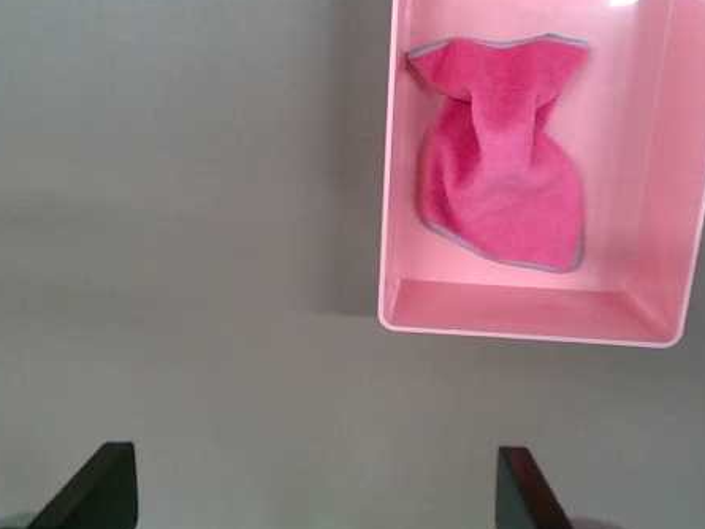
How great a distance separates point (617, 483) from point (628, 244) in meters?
0.26

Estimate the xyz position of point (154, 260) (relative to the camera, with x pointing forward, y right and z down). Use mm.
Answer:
(608, -195, -4)

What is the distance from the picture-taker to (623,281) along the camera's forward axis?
1.872ft

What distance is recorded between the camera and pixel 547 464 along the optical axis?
633mm

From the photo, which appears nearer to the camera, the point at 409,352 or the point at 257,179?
the point at 257,179

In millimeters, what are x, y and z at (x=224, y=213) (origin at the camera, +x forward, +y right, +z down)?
(586, -122, -50)

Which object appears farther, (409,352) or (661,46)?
(409,352)

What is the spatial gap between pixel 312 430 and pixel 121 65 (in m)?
0.40

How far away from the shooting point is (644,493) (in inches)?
24.90

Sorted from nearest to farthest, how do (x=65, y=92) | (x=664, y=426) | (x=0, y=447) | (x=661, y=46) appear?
(x=661, y=46) → (x=65, y=92) → (x=664, y=426) → (x=0, y=447)

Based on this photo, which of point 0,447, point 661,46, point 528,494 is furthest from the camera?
point 0,447

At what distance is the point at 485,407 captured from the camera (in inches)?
24.47

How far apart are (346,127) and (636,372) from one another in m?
0.37

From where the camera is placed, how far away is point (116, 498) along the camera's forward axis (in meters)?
0.14

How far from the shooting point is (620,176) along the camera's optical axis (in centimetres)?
54.5

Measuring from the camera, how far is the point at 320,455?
2.151 feet

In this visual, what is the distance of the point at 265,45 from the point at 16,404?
18.48 inches

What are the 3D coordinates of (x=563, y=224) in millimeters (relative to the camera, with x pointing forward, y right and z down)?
(547, 190, -37)

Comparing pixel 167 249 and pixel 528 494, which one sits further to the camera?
pixel 167 249

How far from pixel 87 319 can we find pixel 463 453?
0.41 m

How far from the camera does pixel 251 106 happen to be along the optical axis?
555 millimetres

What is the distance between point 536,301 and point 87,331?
44.8 centimetres

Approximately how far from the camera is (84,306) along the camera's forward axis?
0.63 m
